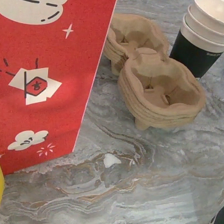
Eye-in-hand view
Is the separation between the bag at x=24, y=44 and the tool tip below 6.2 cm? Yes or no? no
